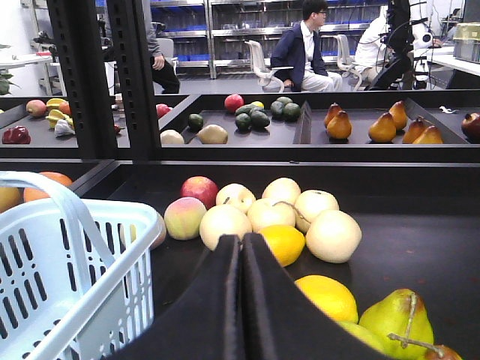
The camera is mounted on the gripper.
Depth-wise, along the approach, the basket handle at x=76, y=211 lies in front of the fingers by 7 inches.
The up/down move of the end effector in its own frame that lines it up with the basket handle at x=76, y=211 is 3 inches down.
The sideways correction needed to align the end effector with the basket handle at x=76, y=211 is 5 inches to the left.
